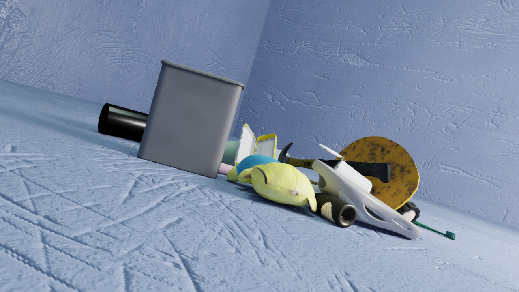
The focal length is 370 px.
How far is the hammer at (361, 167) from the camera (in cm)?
98.6
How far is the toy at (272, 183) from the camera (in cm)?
78.5
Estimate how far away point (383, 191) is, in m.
0.908
